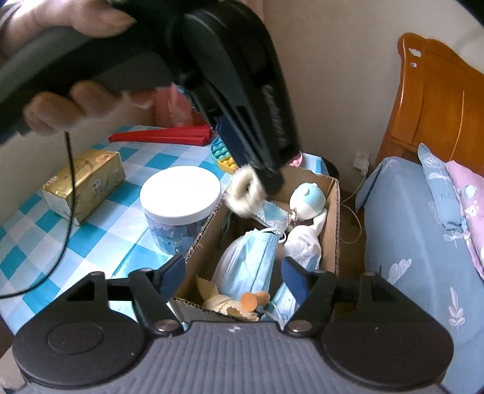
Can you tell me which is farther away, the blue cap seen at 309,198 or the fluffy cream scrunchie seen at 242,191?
The blue cap

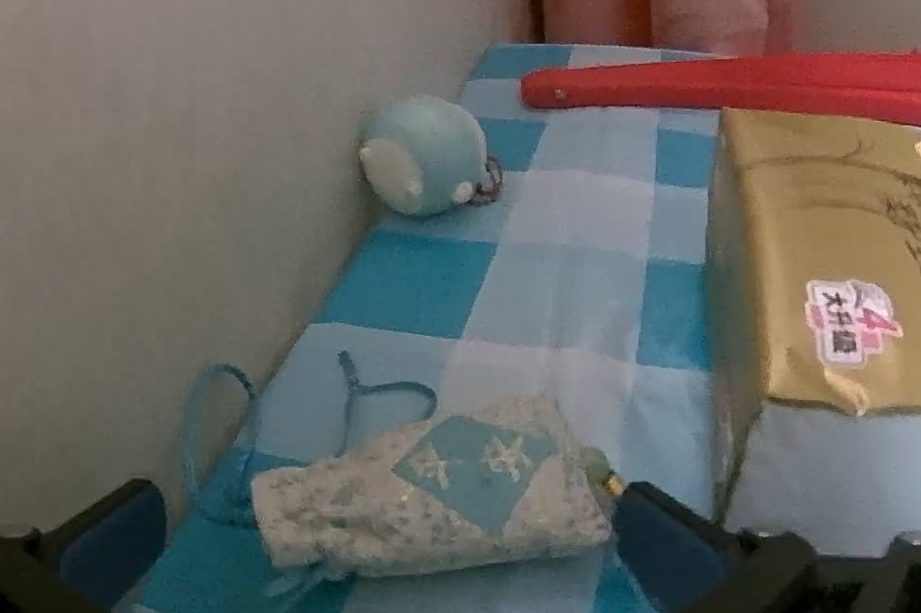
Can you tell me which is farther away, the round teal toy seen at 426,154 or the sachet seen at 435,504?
The round teal toy

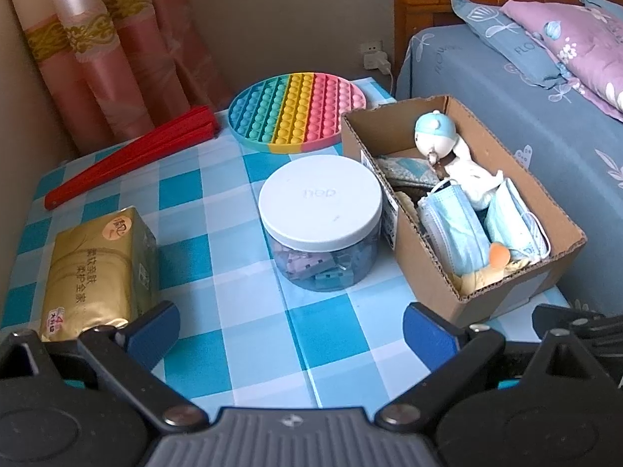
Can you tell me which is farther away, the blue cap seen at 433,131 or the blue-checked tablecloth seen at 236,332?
The blue cap

